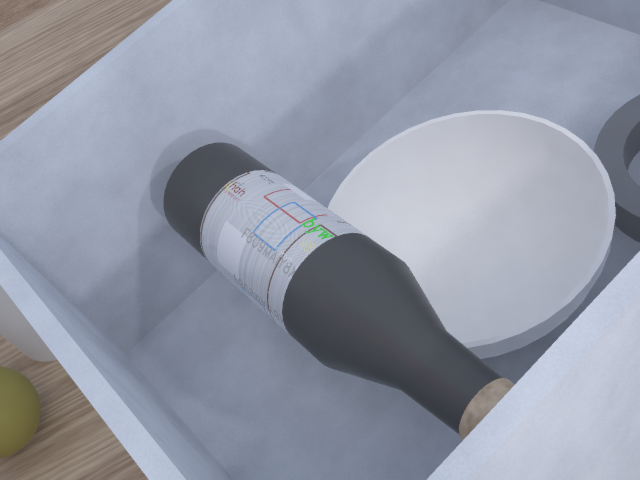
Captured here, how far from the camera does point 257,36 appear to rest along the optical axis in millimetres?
481

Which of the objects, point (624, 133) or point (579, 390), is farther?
point (624, 133)

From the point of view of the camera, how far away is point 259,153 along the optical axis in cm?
52.4

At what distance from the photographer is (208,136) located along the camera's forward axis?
0.492 metres

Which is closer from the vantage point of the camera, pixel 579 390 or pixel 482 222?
pixel 579 390

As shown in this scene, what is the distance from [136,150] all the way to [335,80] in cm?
14.4

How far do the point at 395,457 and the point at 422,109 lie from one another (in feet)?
0.826

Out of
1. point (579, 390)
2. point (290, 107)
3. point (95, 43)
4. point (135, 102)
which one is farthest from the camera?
point (95, 43)

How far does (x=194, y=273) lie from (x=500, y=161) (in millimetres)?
206

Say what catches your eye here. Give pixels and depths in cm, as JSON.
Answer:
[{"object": "bottle", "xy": [326, 283], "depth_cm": 35.9}]

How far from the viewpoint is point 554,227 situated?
0.465m

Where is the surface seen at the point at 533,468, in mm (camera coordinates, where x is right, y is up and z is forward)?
(68, -73, 264)

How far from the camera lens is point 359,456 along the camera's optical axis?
1.425ft

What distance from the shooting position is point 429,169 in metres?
0.497

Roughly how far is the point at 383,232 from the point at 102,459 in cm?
21.5

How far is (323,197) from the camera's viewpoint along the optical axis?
1.821ft

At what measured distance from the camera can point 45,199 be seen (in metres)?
0.443

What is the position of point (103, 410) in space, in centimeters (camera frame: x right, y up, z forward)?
(-7.7, -6.1, 29.5)
